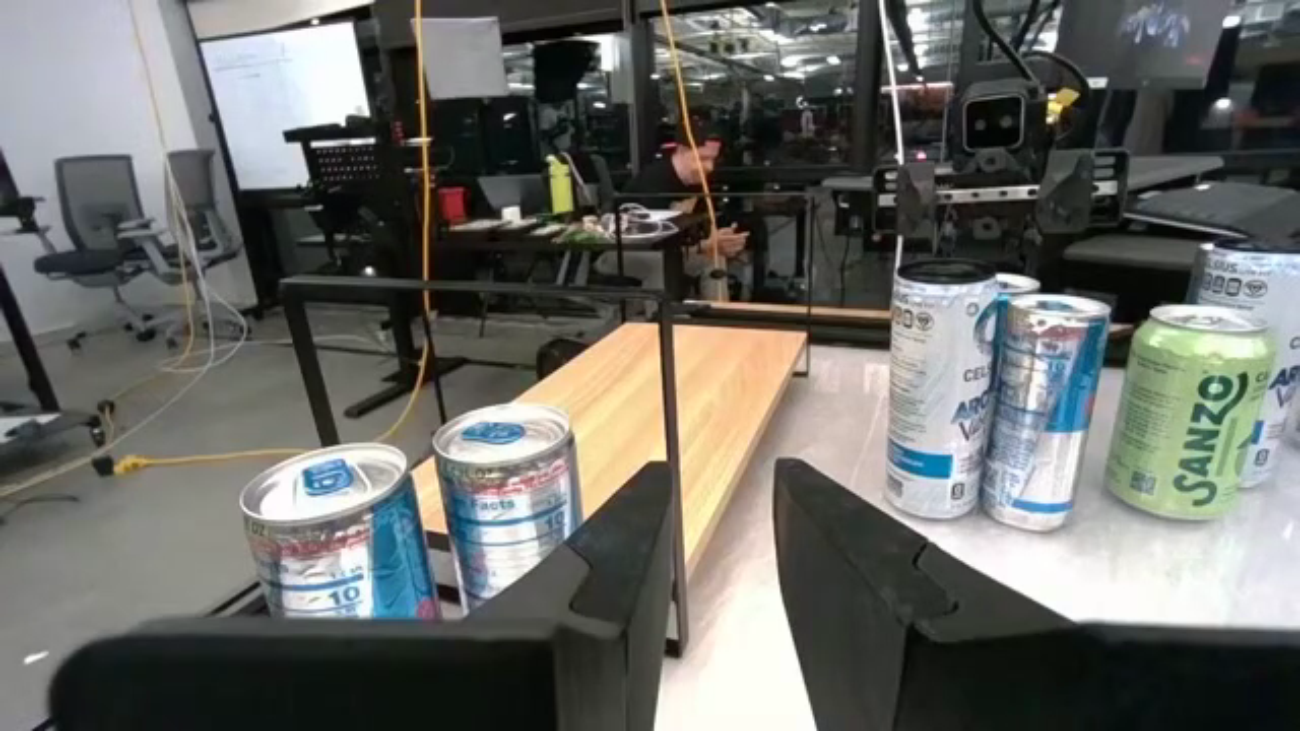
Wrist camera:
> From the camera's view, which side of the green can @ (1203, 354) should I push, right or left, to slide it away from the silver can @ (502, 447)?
left
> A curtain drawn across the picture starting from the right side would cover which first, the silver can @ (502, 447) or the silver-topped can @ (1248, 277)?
the silver-topped can
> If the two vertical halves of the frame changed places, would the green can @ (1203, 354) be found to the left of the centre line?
yes
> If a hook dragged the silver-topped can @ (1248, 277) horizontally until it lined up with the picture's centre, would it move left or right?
left
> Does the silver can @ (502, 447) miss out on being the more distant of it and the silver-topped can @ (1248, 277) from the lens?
yes
